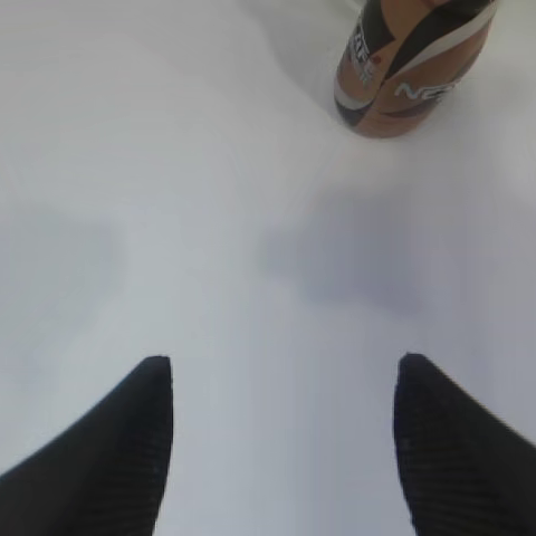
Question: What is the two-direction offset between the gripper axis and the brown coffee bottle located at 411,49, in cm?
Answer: 5.6 cm to the right, 6.8 cm up

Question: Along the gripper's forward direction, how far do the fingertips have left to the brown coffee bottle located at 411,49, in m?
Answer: 0.152 m

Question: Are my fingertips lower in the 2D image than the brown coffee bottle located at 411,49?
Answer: yes

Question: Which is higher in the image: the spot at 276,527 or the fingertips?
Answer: the fingertips

